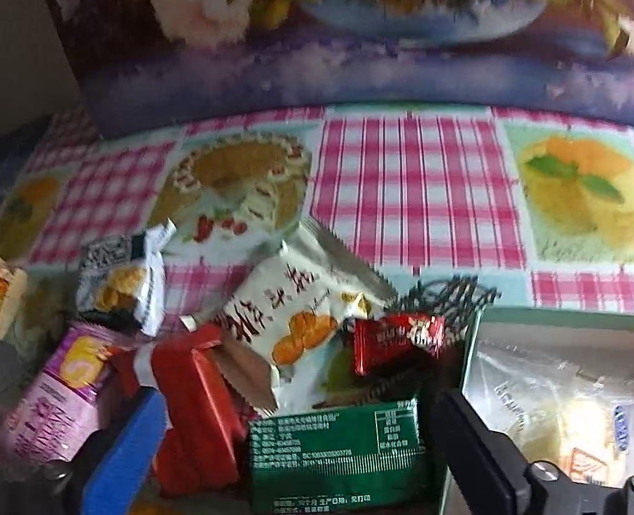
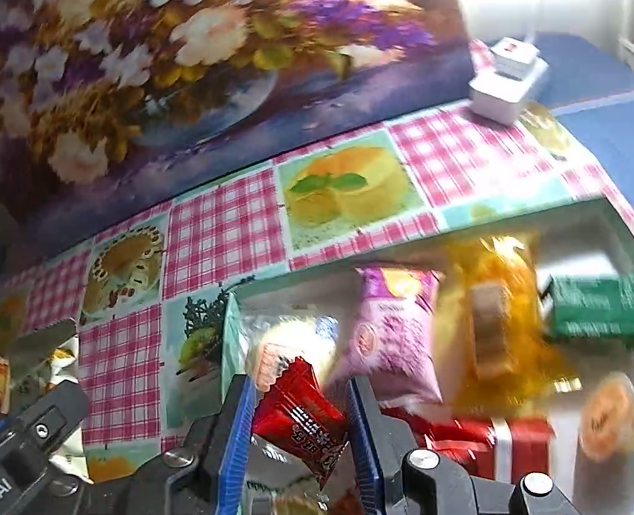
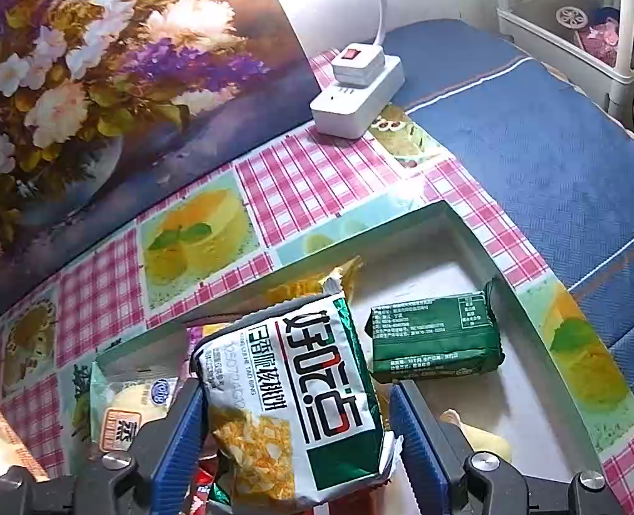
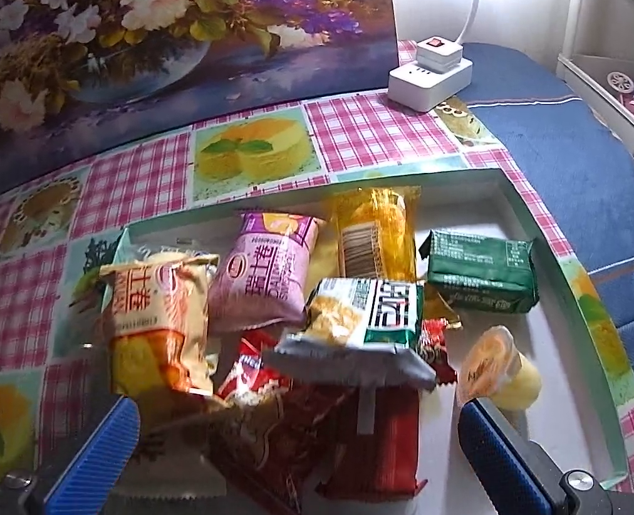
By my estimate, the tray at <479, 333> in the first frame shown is 145 mm from the camera.
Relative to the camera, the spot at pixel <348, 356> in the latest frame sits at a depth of 141 mm.
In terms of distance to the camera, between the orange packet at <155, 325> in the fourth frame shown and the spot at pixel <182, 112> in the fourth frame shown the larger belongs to the spot at pixel <182, 112> in the fourth frame shown.
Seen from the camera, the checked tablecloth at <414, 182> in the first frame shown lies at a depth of 225 mm.
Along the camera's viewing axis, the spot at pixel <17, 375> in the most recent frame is 229 mm out.
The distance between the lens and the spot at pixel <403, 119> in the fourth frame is 364 mm.
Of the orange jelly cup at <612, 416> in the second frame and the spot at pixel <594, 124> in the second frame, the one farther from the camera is the spot at pixel <594, 124> in the second frame.
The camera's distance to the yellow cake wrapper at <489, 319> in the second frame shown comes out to 192 mm.
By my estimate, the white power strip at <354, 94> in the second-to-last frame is 337 mm from the camera.
